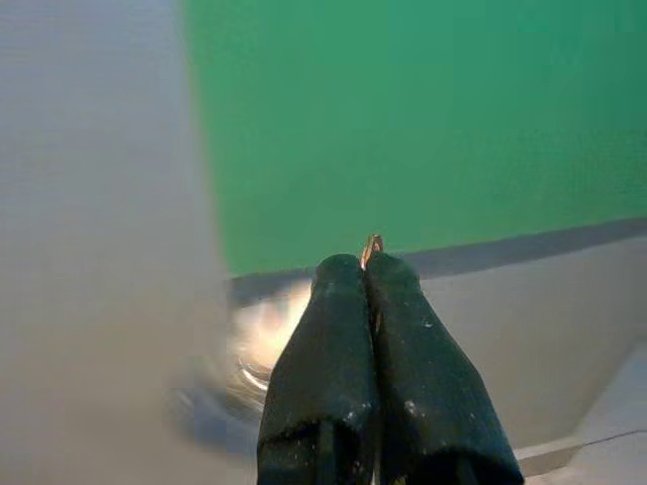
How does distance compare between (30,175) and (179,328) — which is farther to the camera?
(179,328)

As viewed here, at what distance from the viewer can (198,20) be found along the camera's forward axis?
236 millimetres

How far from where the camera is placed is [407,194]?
33.6 centimetres

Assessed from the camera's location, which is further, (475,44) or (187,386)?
(187,386)

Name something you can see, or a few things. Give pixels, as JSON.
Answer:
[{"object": "small brass ring", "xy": [371, 247]}]

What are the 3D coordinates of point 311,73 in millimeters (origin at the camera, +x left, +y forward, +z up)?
(9, 265, 109)

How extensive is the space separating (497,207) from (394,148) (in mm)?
128

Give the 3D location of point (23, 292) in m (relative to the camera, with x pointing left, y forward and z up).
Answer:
(0.236, 0.320, -0.039)

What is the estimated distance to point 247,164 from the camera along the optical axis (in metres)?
0.286

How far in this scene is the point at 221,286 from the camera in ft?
1.175

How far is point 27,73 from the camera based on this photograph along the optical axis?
23.8 centimetres

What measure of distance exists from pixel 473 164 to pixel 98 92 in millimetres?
276

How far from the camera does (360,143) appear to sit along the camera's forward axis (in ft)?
0.983

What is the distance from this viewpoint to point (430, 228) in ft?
1.198

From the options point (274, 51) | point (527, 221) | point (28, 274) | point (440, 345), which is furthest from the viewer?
point (527, 221)

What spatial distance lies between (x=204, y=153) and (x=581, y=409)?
821 millimetres

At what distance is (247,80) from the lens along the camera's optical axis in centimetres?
25.7

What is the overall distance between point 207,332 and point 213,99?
0.724 ft
